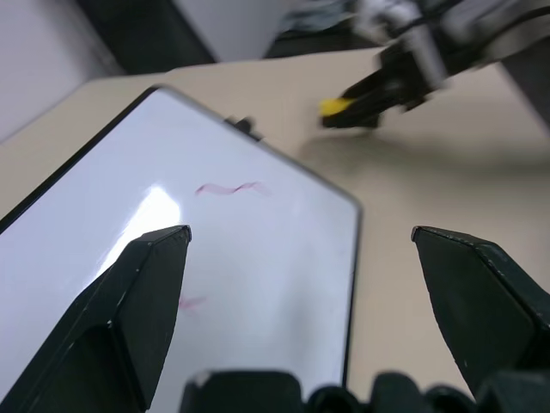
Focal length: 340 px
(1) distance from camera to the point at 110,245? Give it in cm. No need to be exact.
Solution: Approximately 18 centimeters.
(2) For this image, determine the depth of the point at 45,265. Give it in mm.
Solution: Depth: 158 millimeters.
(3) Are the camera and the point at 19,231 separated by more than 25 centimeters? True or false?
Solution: false
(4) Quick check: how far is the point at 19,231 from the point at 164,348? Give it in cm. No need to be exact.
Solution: Just about 13 centimeters.
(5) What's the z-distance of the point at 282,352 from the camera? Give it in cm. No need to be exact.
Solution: I'd estimate 19 centimeters.
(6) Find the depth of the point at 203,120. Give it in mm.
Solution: Somewhere near 269 millimeters.
